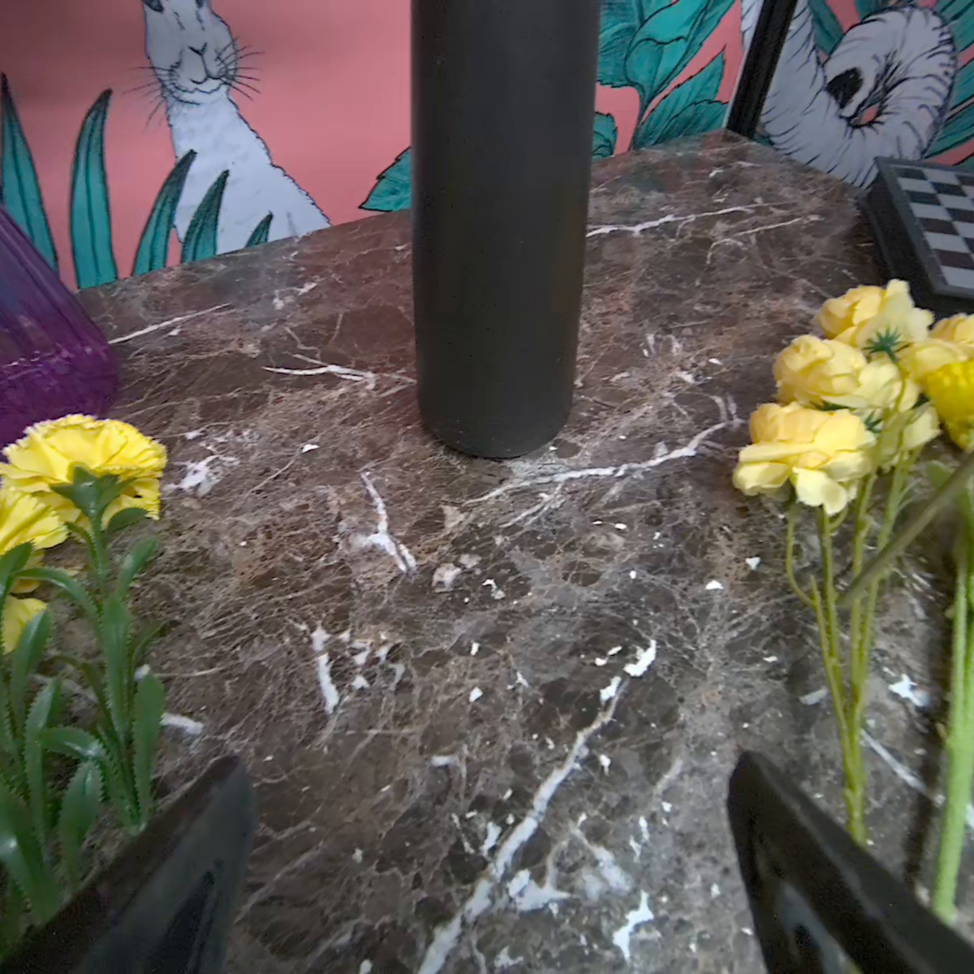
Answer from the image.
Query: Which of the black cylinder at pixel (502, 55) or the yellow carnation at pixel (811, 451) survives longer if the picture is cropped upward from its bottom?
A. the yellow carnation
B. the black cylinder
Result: B.
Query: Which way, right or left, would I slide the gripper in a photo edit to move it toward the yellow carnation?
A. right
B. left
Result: A.
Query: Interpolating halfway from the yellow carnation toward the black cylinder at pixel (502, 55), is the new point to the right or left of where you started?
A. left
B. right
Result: A.
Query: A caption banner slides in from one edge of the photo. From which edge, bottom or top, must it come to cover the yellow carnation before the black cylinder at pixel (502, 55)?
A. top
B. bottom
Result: B.
